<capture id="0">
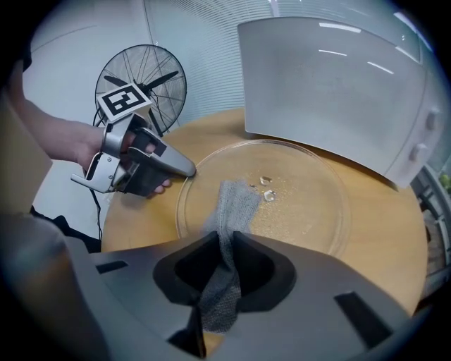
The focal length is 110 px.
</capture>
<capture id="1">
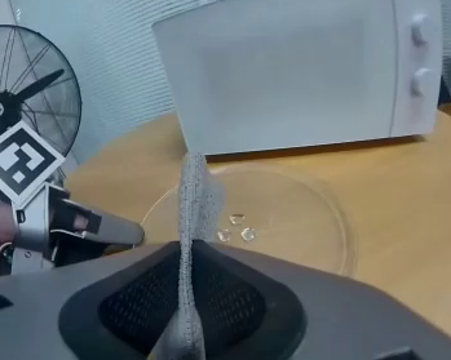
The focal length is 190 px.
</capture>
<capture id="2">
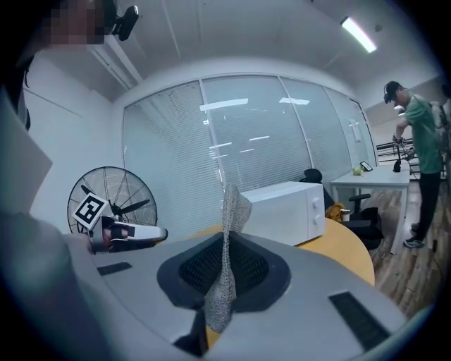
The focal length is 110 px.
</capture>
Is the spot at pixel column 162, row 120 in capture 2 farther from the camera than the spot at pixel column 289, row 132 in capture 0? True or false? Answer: true
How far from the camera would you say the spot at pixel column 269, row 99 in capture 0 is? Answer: 17.1 cm
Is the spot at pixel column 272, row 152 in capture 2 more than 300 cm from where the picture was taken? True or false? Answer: false
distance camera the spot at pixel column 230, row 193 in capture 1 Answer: 29.5 cm
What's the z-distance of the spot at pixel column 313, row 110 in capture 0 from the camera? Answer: 13.8 cm
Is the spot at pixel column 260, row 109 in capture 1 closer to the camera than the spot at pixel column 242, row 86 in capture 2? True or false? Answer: true
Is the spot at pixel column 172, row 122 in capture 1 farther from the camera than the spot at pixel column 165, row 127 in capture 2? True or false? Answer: false
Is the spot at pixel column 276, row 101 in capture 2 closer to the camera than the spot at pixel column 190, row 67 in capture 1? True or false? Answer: false
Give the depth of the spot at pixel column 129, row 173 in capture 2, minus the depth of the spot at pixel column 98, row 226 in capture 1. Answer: 53.8 cm
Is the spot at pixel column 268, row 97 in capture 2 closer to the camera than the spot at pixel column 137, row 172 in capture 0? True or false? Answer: false
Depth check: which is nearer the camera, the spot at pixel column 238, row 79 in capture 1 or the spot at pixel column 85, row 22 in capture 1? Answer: the spot at pixel column 238, row 79 in capture 1
